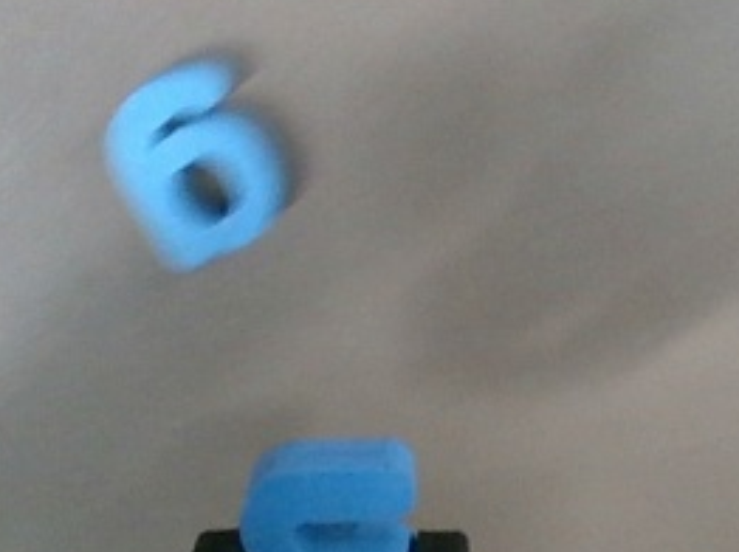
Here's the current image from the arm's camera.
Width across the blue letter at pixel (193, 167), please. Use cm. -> I'd say 2.6 cm.
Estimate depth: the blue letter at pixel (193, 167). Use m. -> 0.190 m or so.
